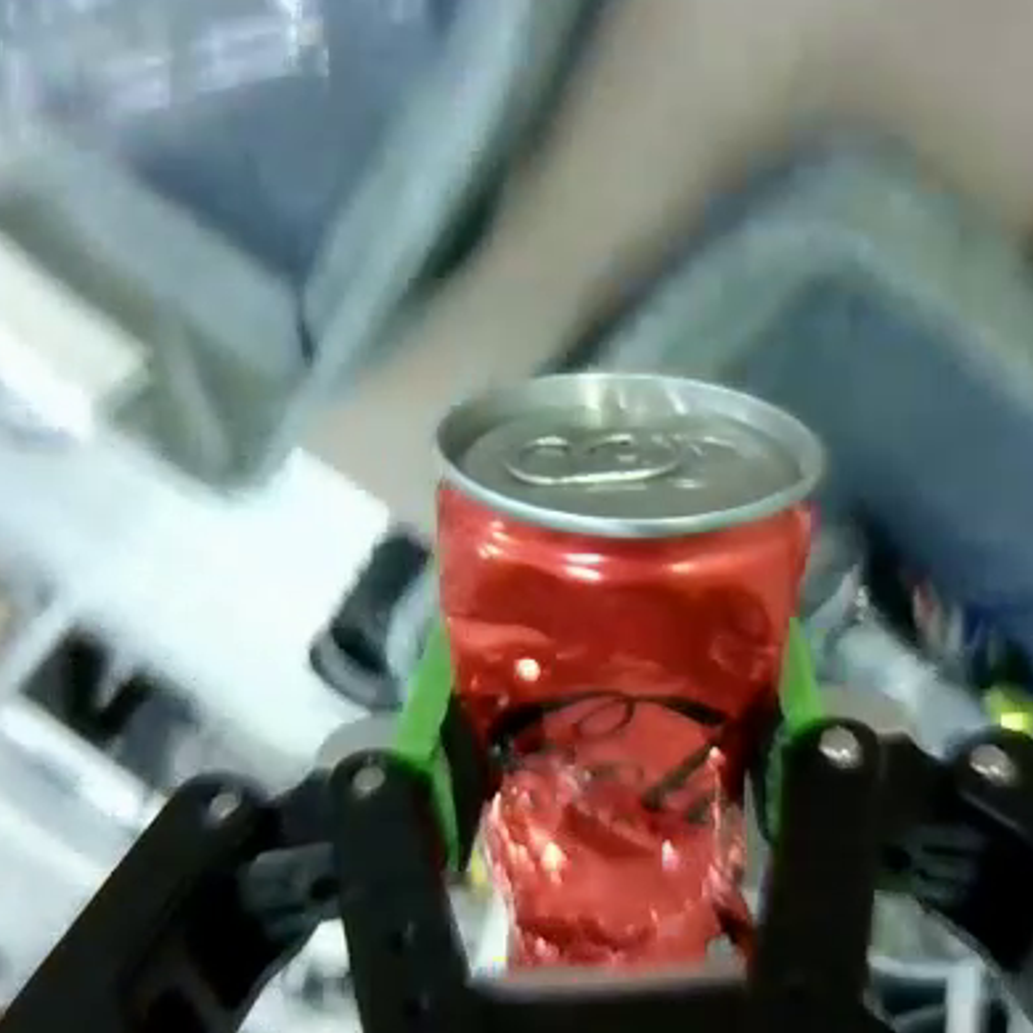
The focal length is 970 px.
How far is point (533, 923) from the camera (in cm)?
12.0
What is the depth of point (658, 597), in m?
0.11
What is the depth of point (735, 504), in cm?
11.5
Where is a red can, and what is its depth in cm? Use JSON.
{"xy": [621, 512], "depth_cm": 11.2}
